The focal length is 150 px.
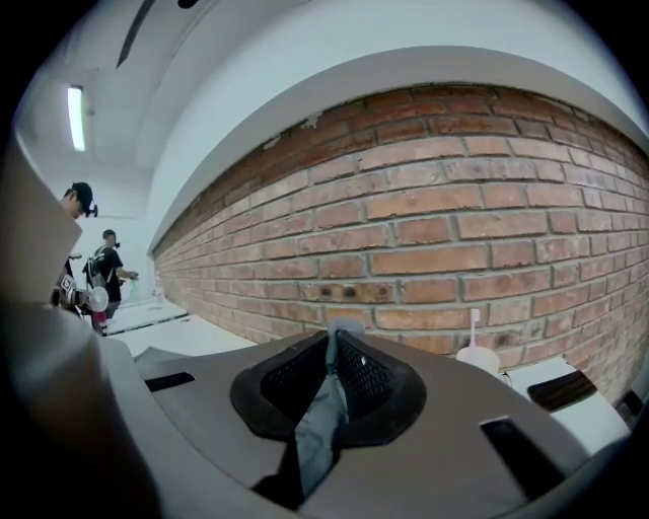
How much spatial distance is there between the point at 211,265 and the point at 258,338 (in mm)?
411

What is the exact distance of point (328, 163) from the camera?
0.341 meters

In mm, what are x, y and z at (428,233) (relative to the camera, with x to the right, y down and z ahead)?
(183, -49, 263)

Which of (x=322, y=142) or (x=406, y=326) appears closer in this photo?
(x=406, y=326)

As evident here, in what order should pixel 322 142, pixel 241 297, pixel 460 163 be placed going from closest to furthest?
pixel 460 163, pixel 322 142, pixel 241 297

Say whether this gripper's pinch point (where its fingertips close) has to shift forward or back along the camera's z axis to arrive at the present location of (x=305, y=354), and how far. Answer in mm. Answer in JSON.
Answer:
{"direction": "back", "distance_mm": 28}

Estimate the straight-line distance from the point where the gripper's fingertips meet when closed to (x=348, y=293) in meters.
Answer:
0.235

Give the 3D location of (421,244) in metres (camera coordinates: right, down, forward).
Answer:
(0.171, -0.028, 0.270)

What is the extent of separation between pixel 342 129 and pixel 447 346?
0.559m

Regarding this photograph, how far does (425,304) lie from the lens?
27.0 cm

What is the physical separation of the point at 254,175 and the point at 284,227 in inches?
9.75

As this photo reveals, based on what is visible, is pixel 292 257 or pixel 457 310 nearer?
pixel 457 310

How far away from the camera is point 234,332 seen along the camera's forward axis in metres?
0.549

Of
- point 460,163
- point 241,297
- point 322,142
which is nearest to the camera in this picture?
point 460,163

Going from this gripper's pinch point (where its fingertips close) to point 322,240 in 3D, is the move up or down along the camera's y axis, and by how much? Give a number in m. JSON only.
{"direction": "up", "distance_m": 0.097}

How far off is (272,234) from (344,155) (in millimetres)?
286

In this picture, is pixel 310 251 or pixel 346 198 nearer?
pixel 346 198

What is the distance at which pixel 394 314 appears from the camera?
11.60 inches

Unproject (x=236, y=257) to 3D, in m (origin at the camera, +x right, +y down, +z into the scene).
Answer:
(-0.350, -0.005, 0.506)

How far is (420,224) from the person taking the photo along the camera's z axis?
0.269m

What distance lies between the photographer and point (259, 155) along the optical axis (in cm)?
44.2

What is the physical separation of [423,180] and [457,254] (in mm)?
159

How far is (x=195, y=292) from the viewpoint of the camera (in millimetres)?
729

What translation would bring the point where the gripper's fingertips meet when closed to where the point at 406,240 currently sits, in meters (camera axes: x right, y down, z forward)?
(0.151, -0.089, 0.175)

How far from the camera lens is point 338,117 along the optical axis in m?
0.320

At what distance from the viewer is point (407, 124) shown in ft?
0.842

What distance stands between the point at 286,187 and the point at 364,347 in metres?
0.430
